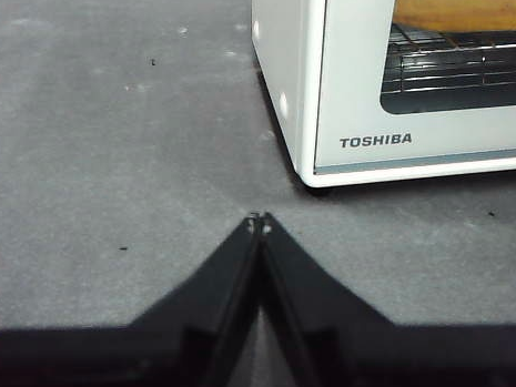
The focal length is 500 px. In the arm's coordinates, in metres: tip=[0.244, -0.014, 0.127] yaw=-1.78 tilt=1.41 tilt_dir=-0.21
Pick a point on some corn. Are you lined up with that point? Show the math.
Corn: at (502, 0)
Spot straight below the gripper: below the picture
Offset right in the picture ~ 0.122 m
Offset up in the picture ~ 0.164 m
Picture right, in the arm's axes = (cos(yaw), sin(yaw)) = (cos(-1.78), sin(-1.78)) = (-0.208, -0.978)
Picture up, in the arm's axes = (-sin(yaw), cos(yaw)) = (0.978, -0.208)
Move = offset right * picture right + offset up * picture up = 0.122 * (-0.208, -0.978) + 0.164 * (0.978, -0.208) = (0.135, -0.153) m
Goal = tip + move = (0.244, -0.014) + (0.135, -0.153) = (0.379, -0.167) m
Distance to move = sqrt(0.135**2 + (-0.153)**2) = 0.204 m
Lined up (within 0.02 m)? 0.204 >= 0.02, so no
